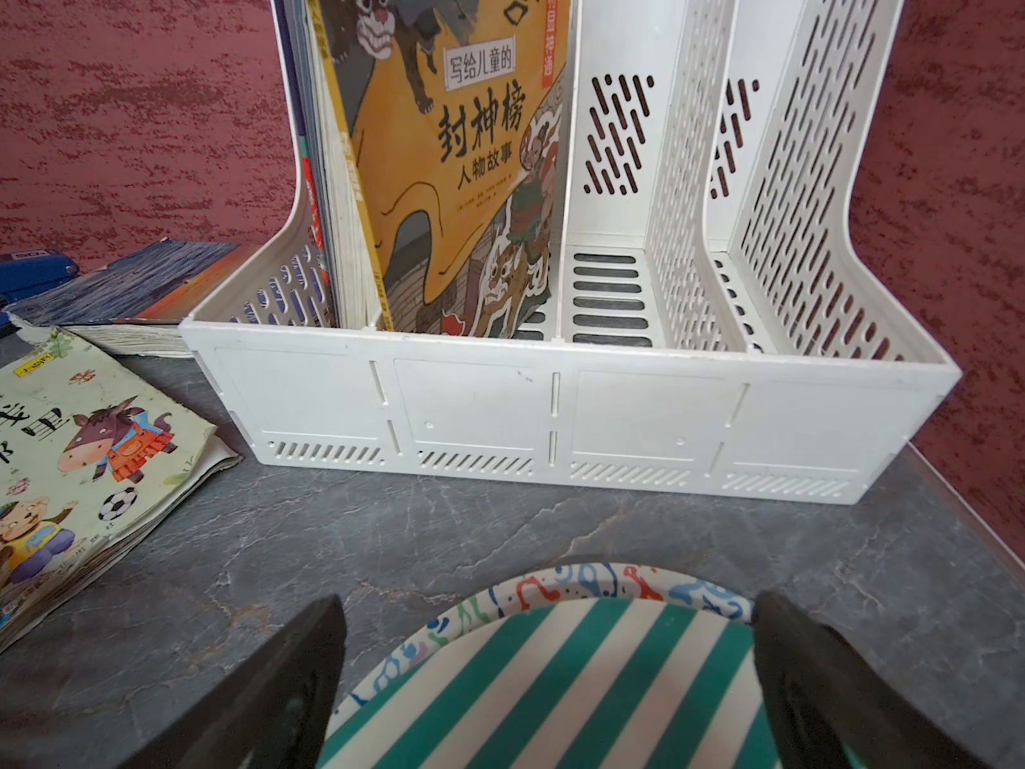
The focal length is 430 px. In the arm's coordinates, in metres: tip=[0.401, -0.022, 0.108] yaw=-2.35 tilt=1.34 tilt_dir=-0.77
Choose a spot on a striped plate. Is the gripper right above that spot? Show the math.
Striped plate: at (589, 682)
Spot straight below the gripper: (559, 724)
Offset right in the picture ~ 0.010 m
Offset up in the picture ~ 0.011 m
Picture right, in the arm's axes = (cos(yaw), sin(yaw)) = (cos(-2.35), sin(-2.35)) = (-0.703, -0.711)
Picture up, in the arm's axes = (-sin(yaw), cos(yaw)) = (0.711, -0.703)
Move = offset right * picture right + offset up * picture up = 0.010 * (-0.703, -0.711) + 0.011 * (0.711, -0.703) = (0.001, -0.015) m
Target = tip + move = (0.401, -0.022) + (0.001, -0.015) = (0.402, -0.037) m
Length of the move = sqrt(0.001**2 + (-0.015)**2) = 0.015 m
Lined up (within 0.02 m)? 0.015 < 0.02, so yes
